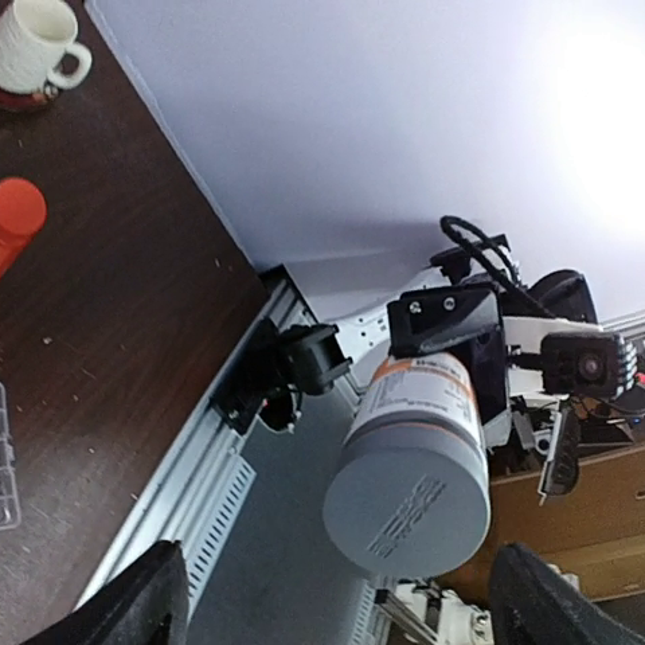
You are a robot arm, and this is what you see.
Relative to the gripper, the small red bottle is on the left.
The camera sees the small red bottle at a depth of 28.0 centimeters.
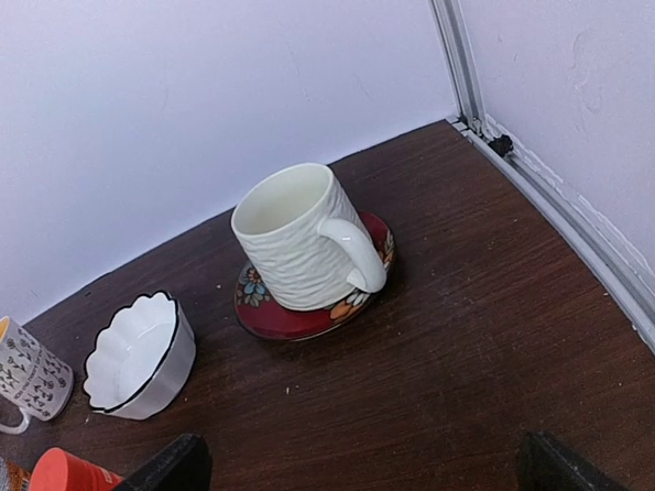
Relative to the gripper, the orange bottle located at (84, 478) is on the left.
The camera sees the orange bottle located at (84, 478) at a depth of 15.2 centimeters.
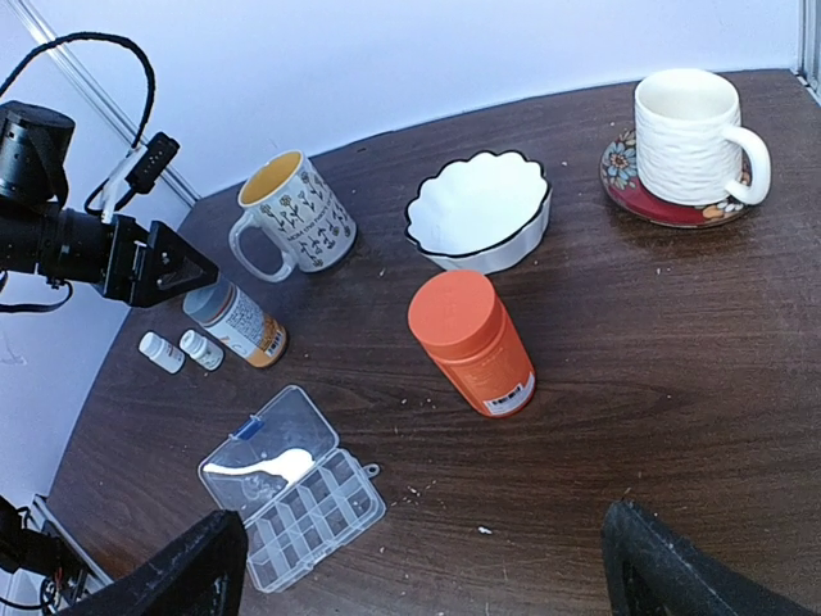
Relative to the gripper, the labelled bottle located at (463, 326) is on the right.
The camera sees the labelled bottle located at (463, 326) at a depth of 22.8 centimeters.
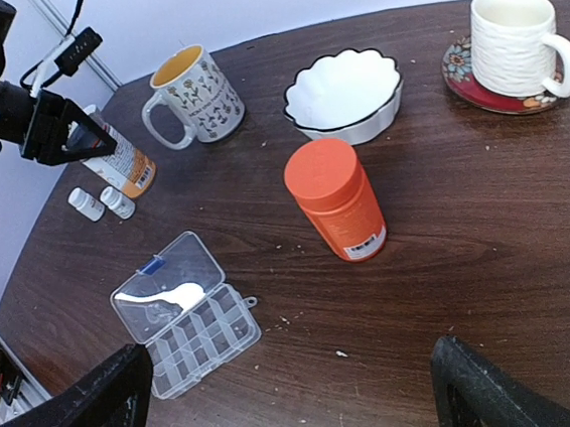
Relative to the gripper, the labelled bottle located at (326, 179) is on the right.
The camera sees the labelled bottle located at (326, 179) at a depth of 21.9 centimeters.
